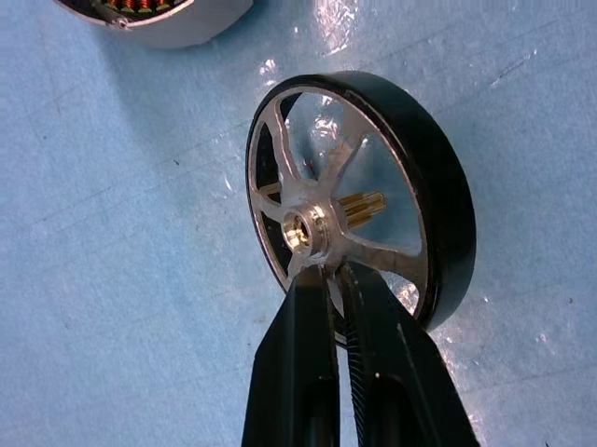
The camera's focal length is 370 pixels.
<question>Find the distance between the spot at [186, 290] and the camera.</question>
<answer>It's 176 millimetres away.</answer>
<question>Compute the depth of the spot at [11, 374] in camera coordinates.</question>
<answer>About 215 millimetres from the camera.</answer>
<question>What's the spatial distance between the spoked rotor at [359, 196] and the spot at [193, 279]?</question>
<answer>Estimated: 94 millimetres.</answer>
<question>If I'm looking through this camera, how far away is the spot at [202, 333]?</question>
<answer>The spot at [202, 333] sits about 179 millimetres away.</answer>
<question>Which is more close to camera, the spoked rotor at [359, 196] or the spot at [534, 418]?</question>
<answer>The spoked rotor at [359, 196], it seems.</answer>
<question>Which one's nearer, the spot at [105, 381] or the spot at [170, 82]?</question>
<answer>It's the spot at [170, 82].</answer>
